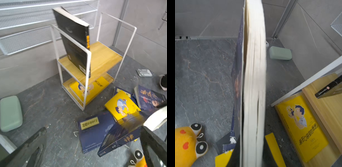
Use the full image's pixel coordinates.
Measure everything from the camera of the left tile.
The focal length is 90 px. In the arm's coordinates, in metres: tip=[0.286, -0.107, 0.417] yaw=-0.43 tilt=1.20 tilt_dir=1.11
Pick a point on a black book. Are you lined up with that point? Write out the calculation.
Black book: at (74, 37)
Where the gripper would land, going straight down: (86, 161)
Gap right in the image: about -0.051 m
Gap up in the image: about 0.251 m
Image right, in the arm's axes = (cos(yaw), sin(yaw)) = (cos(-0.43), sin(-0.43)) = (0.909, -0.417)
Image up, in the arm's axes = (-sin(yaw), cos(yaw)) = (0.417, 0.909)
Move = gap right * image right + gap up * image up = -0.051 * (0.909, -0.417) + 0.251 * (0.417, 0.909) = (0.058, 0.249) m
New position = tip + move = (0.286, -0.107) + (0.058, 0.249) = (0.344, 0.142) m
Length of the move = sqrt(0.058^2 + 0.249^2) = 0.256 m
Lined up (within 0.02 m)? 0.256 >= 0.02, so no
